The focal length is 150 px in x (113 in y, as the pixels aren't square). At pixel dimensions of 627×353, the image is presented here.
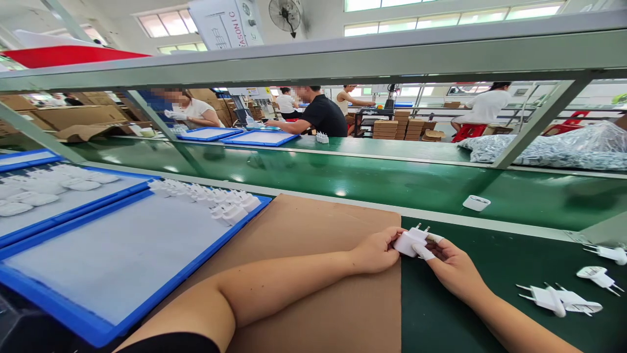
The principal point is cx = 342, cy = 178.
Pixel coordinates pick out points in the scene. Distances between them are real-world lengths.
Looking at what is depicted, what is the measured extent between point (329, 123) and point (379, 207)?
88.5 cm

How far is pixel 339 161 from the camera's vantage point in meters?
1.43

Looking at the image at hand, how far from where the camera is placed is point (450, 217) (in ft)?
1.35

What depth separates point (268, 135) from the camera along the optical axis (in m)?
1.19

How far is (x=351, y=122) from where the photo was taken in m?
2.94

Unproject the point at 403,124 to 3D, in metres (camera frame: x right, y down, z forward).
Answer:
(1.057, -1.242, 2.644)

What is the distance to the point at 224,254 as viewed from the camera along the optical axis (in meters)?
0.34

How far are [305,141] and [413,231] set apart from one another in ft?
3.34

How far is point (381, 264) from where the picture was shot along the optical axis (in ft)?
0.86

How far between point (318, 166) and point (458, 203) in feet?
4.12

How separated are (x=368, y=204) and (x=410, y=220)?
0.12 meters

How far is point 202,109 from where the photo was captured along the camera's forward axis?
141.1cm

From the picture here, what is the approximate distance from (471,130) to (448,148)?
2685 mm

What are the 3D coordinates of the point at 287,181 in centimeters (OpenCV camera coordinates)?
(-71.0, 4.9, 197.8)

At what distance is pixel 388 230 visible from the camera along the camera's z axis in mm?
308

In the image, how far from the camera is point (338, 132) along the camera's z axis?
1.11 m

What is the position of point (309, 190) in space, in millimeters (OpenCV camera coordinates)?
(-405, 191, 1913)

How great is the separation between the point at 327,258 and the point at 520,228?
485mm
